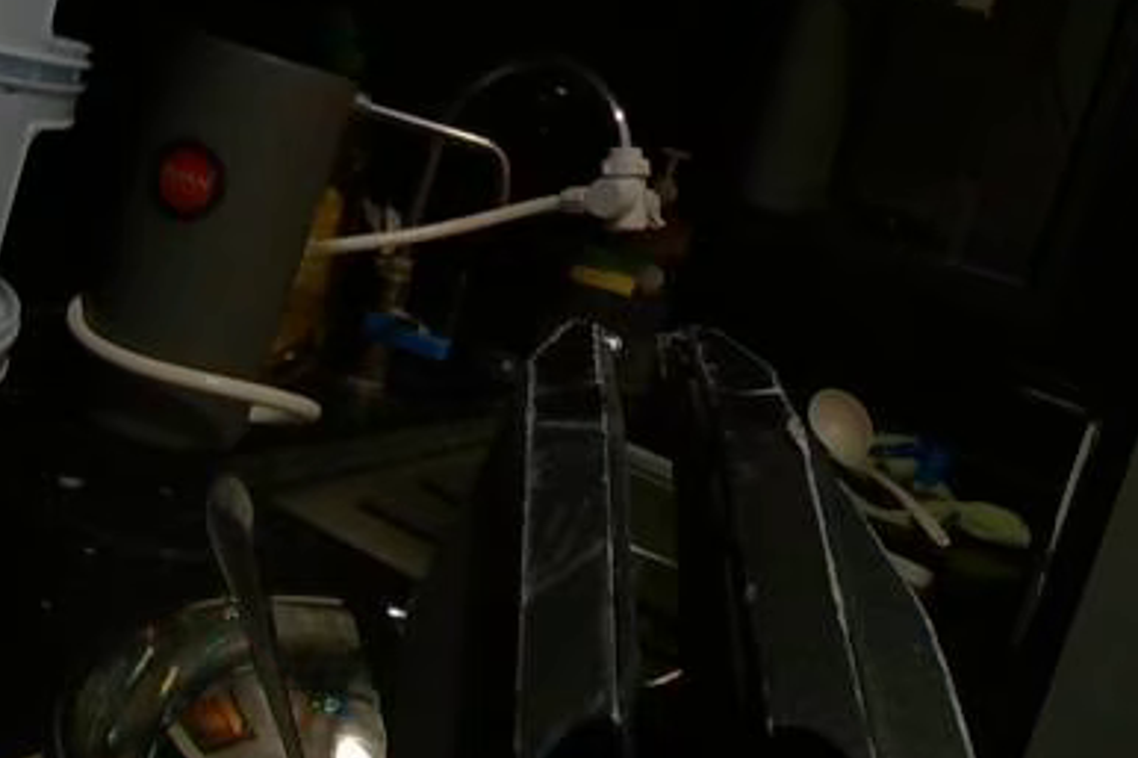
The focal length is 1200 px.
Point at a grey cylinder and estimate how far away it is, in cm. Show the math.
Pixel: (231, 172)
Edge pixels: (167, 357), (271, 56)
Span in pixels = √((271 - 167)² + (357 - 56)²) = 318 px
Physical span ≈ 18.1 cm
Distance from the camera = focal length × physical span / span in pixels = 1200 × 18.1 / 318 = 68.3 cm
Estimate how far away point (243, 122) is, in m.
0.677
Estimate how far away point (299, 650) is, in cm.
34.4
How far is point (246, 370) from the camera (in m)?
0.712
